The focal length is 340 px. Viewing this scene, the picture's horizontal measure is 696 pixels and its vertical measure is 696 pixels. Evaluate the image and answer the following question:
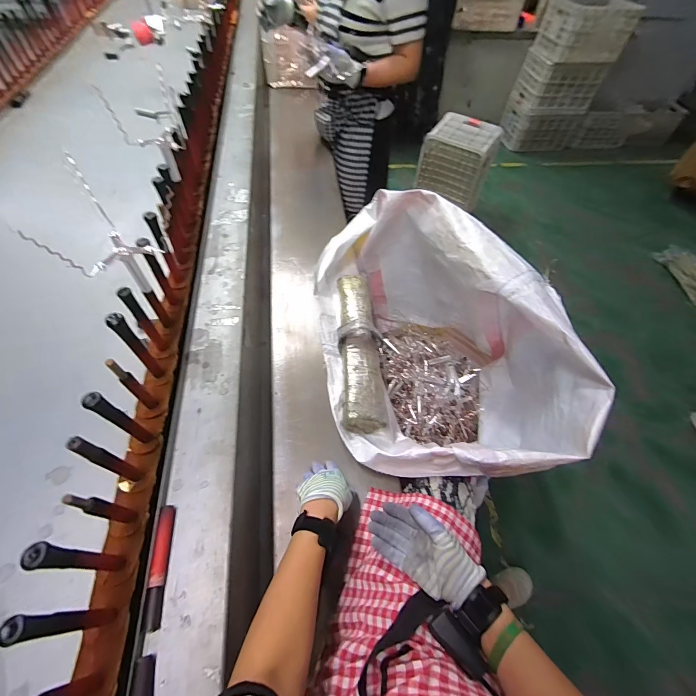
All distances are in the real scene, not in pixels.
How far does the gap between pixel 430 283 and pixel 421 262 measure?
0.329 ft

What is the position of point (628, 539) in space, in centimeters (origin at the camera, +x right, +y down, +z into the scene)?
(107.4, 73.0, 128.6)

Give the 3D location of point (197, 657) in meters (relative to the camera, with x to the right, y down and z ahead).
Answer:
(-0.170, 0.349, 0.379)

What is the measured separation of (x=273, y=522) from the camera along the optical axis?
61.8 centimetres

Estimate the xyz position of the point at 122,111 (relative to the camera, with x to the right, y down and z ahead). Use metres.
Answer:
(-0.715, -0.750, 1.069)

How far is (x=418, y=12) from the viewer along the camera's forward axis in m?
1.029

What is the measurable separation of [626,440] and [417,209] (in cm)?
128.1

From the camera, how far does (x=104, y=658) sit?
1.172 ft

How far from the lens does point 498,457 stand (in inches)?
22.95

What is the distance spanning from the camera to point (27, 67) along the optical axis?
1.175 m

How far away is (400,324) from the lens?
1259 mm

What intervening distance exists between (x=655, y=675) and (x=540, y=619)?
1.147 feet

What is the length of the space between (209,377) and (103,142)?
0.650m

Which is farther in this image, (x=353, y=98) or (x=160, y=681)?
(x=353, y=98)

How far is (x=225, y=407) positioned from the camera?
543mm

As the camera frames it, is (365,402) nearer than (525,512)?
Yes

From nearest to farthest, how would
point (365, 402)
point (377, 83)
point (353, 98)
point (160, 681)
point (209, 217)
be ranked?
point (160, 681), point (365, 402), point (209, 217), point (377, 83), point (353, 98)

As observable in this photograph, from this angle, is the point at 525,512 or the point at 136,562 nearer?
the point at 136,562

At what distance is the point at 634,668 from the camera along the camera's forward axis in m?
1.070

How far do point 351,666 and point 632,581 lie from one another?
54.57 inches

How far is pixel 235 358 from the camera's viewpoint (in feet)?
1.960

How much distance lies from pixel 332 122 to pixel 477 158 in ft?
3.157

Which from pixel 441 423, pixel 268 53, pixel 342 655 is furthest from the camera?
pixel 268 53
